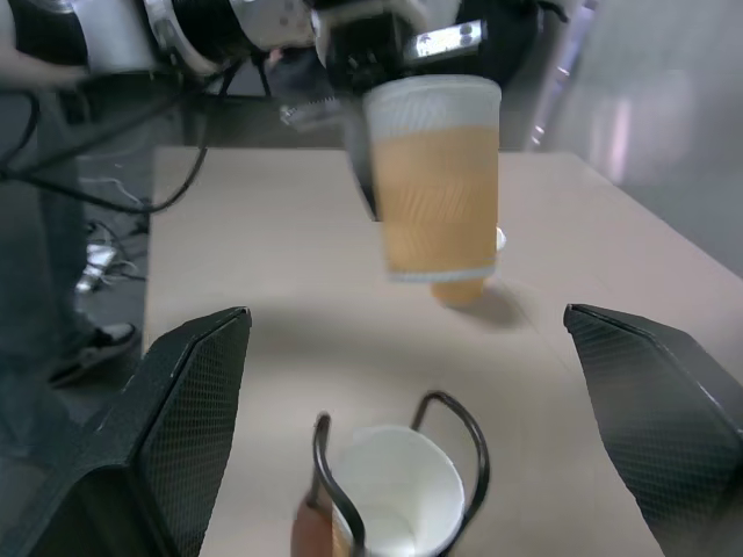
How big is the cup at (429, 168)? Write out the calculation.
True size: about 8.7 cm
Opposite edges: (426, 282), (433, 77)
Apparent size = sqrt((433 - 426)^2 + (282 - 77)^2) = 205 px
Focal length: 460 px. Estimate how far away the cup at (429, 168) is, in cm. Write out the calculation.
Distance from the camera = focal length * true size / apparent size = 460 * 8.7 / 205 = 19.5 cm
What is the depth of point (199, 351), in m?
0.075
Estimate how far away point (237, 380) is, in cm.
9.4
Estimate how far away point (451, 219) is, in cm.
20.2
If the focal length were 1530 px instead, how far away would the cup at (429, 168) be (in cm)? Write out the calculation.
Distance from the camera = focal length * true size / apparent size = 1530 * 8.7 / 205 = 64.9 cm
